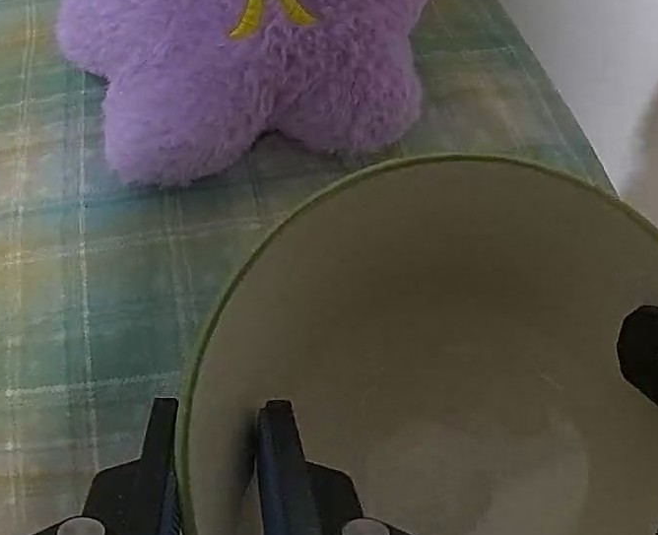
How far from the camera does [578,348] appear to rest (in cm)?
14.7

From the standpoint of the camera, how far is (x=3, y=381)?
165 millimetres

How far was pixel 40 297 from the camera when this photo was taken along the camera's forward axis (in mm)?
181

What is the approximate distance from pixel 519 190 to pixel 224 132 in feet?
0.33

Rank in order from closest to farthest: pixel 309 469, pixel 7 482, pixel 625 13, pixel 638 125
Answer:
pixel 309 469, pixel 7 482, pixel 625 13, pixel 638 125

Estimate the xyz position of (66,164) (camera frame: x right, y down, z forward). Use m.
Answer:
(-0.097, -0.039, 0.208)

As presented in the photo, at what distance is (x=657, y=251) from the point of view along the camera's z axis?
5.01 inches

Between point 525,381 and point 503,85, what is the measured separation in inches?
6.00

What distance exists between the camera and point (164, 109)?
0.596 feet

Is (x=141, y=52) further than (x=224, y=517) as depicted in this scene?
Yes

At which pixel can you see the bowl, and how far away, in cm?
[457,341], 15.1 cm

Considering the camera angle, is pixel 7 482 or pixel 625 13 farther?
pixel 625 13

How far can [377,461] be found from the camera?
0.15 m

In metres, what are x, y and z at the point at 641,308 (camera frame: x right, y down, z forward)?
(0.076, 0.010, 0.132)

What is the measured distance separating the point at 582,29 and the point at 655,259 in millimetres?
345

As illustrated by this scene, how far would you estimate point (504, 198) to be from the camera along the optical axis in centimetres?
13.6

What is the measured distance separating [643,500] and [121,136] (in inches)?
7.54

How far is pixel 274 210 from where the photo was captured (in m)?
0.21
